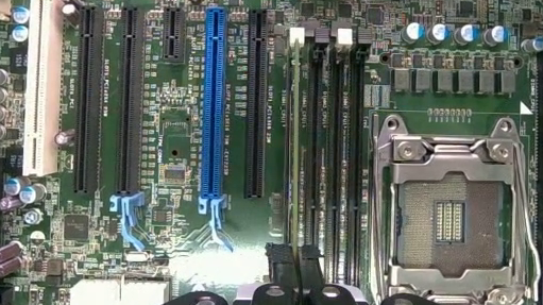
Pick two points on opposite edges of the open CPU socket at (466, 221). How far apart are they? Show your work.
True span ≈ 7.8 cm
Opposite edges: (372, 219), (531, 223)
Apparent span = sqrt((531 - 372)^2 + (223 - 219)^2) = 159 px
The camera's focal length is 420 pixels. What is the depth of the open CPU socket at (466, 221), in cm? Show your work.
Distance = focal length * true span / apparent span = 420 * 7.8 / 159 = 20.6 cm
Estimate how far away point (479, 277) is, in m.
0.201
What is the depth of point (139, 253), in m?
0.206
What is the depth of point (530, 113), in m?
0.209
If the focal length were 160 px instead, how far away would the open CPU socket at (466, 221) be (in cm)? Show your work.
Distance = focal length * true span / apparent span = 160 * 7.8 / 159 = 7.8 cm
